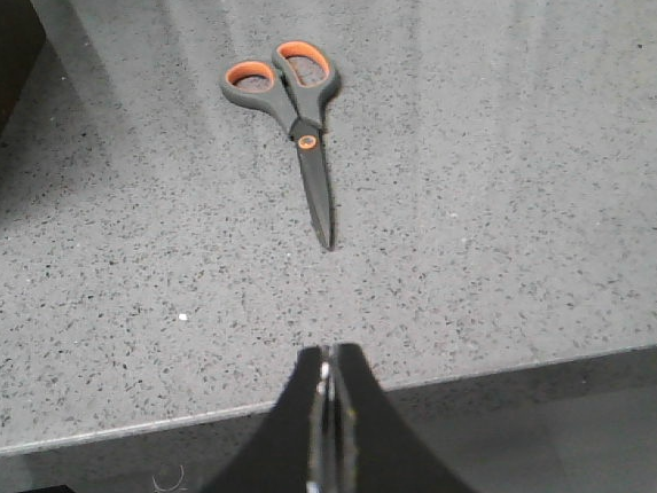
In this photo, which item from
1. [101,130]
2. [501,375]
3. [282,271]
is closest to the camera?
[501,375]

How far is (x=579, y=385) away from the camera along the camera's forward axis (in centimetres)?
25.0

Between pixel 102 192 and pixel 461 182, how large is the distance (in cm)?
21.0

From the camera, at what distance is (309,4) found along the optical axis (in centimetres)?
47.1

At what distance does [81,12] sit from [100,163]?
23.4cm

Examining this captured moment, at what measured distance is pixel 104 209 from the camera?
0.326m

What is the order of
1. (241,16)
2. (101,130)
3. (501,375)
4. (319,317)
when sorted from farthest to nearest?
(241,16) → (101,130) → (319,317) → (501,375)

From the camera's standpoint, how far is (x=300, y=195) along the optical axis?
31.6 cm

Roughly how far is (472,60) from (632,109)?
108 millimetres

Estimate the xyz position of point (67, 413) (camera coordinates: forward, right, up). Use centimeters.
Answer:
(24.2, -11.1, -7.1)

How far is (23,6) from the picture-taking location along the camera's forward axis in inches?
17.02

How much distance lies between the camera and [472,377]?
0.235m

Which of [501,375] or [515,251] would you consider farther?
[515,251]

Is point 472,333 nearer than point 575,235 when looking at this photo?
Yes

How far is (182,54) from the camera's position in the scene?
1.433 ft

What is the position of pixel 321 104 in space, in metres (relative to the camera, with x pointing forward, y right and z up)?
(0.364, -0.004, 0.092)

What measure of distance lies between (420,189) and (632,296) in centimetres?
11.5

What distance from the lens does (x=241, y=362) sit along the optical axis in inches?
9.80

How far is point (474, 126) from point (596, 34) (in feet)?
0.441

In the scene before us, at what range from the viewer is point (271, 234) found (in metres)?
0.299

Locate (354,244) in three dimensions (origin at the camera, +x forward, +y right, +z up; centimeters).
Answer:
(28.7, 1.4, 0.1)

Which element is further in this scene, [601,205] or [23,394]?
[601,205]

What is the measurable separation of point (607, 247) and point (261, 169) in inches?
7.51
